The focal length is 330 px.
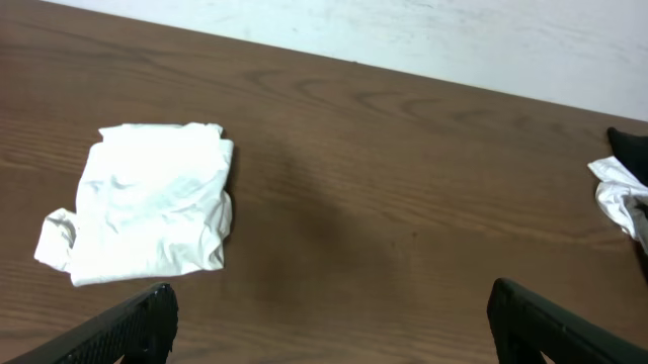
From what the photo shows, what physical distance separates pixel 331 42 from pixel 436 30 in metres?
0.20

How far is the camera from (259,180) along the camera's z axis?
473 millimetres

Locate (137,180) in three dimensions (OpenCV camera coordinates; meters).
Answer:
(-0.223, -0.002, 0.385)

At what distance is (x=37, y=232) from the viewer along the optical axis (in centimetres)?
37.9

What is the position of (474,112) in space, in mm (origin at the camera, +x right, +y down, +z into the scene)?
(293, -138, 649)

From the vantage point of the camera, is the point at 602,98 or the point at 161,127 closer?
the point at 161,127

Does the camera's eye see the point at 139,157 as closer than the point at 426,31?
Yes

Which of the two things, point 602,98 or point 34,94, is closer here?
point 34,94

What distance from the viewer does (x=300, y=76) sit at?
2.005 feet

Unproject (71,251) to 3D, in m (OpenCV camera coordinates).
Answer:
(-0.264, 0.071, 0.337)

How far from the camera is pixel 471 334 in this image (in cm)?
40.8

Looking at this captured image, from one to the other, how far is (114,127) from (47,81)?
18.0 cm

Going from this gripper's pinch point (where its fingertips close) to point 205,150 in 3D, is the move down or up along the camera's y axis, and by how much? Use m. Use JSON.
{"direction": "up", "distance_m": 0.075}

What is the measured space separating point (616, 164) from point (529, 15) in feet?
1.10

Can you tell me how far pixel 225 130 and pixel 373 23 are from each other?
334mm

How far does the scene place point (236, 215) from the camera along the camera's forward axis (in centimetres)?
43.7

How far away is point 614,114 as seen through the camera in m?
0.74

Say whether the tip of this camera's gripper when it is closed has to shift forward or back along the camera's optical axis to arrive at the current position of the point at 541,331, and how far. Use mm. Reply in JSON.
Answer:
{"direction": "back", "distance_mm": 20}

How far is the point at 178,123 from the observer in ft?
1.65

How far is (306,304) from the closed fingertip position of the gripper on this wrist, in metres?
0.32

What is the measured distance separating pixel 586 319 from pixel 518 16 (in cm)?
49.7

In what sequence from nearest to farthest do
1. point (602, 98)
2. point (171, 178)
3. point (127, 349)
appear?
point (127, 349) < point (171, 178) < point (602, 98)

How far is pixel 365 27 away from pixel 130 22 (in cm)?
43.7

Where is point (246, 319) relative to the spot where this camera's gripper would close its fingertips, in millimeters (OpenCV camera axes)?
(-89, 121, 275)

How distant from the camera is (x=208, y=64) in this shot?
0.58m

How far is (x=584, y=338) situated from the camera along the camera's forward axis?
0.06 meters

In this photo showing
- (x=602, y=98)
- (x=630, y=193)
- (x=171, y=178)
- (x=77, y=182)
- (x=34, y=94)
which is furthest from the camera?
(x=602, y=98)
